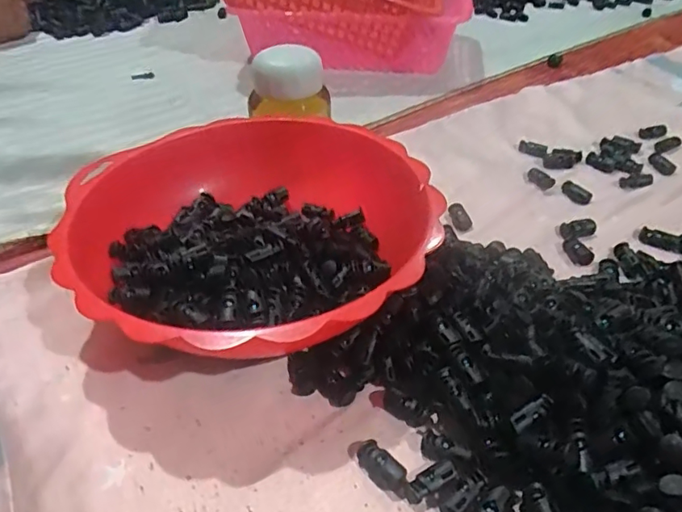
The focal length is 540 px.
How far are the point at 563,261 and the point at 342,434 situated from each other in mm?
225

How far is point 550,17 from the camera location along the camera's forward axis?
0.896 metres

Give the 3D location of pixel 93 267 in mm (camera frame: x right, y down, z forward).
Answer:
(-167, 8, 365)

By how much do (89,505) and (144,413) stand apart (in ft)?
0.186

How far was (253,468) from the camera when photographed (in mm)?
290

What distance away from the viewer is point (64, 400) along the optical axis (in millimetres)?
320

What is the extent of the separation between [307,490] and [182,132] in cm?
29.2

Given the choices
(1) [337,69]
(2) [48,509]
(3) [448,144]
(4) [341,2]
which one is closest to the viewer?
(2) [48,509]

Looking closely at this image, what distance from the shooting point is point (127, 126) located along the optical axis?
0.615m

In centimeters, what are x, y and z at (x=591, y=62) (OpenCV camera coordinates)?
(34.2, -26.4, 73.8)

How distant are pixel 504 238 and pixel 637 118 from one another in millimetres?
268

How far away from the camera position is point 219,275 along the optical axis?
1.080 feet

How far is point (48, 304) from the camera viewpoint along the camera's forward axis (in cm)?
38.4

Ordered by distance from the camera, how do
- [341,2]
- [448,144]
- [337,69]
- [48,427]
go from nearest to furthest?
[48,427], [448,144], [341,2], [337,69]

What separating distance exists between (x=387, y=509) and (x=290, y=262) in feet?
0.517

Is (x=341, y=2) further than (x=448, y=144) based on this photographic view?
Yes

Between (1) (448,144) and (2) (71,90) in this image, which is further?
(2) (71,90)

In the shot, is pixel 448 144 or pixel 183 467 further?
pixel 448 144

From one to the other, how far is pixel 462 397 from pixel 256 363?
0.131m

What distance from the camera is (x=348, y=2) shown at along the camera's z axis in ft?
2.048

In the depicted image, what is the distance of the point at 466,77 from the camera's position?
68.6cm

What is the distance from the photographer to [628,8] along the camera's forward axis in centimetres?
91.8

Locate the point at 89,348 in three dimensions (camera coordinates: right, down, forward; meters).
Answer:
(-0.164, 0.060, 0.353)
